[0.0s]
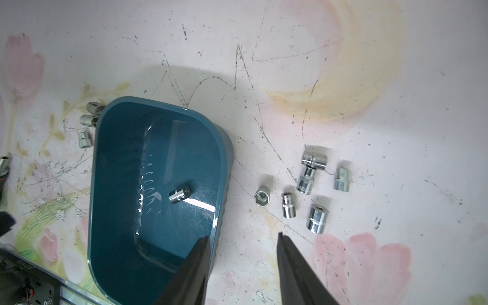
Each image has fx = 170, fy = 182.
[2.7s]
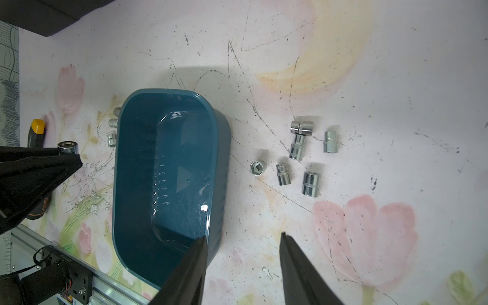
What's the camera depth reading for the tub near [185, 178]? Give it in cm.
28.6 centimeters

